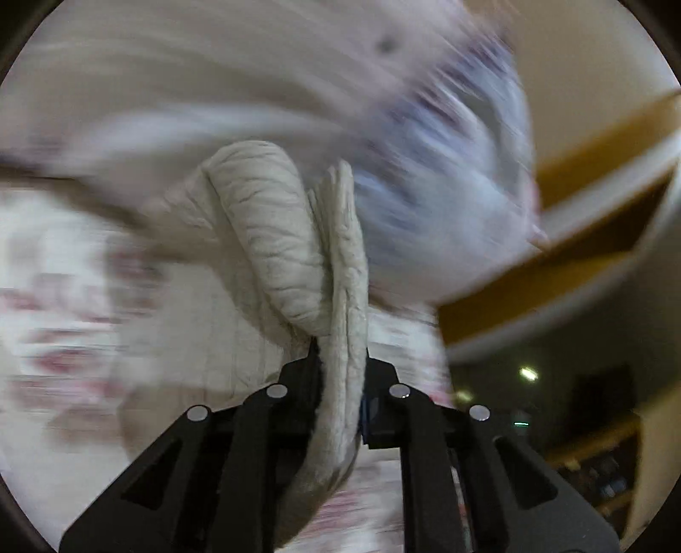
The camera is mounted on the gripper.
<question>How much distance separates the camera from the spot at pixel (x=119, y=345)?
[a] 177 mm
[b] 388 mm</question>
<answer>a</answer>
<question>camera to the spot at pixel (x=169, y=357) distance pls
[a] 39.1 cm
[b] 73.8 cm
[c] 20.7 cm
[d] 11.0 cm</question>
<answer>c</answer>
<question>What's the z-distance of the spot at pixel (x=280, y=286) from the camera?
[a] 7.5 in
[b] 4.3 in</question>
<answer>b</answer>
